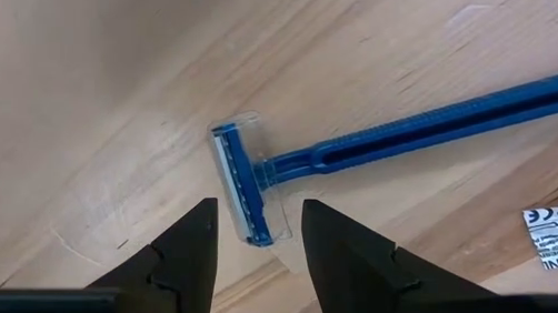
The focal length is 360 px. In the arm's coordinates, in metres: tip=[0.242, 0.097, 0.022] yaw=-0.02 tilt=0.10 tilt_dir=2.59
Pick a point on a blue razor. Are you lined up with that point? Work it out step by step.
Blue razor: at (539, 99)
Spot straight below the gripper: (260, 210)
Gap right in the picture ≈ 0.080 m
Gap up in the picture ≈ 0.036 m
Picture right, in the arm's axes = (cos(yaw), sin(yaw)) = (cos(-0.02), sin(-0.02)) = (1.000, -0.020)
Picture up, in the arm's axes = (-sin(yaw), cos(yaw)) = (0.020, 1.000)
Move = gap right × picture right + gap up × picture up = 0.080 × (1.000, -0.020) + 0.036 × (0.020, 1.000) = (0.081, 0.034) m
Target = tip + move = (0.242, 0.097) + (0.081, 0.034) = (0.323, 0.131) m
Distance to move = √(0.081² + 0.034²) = 0.088 m
Lined up (within 0.02 m)? 0.088 ≥ 0.02, so no
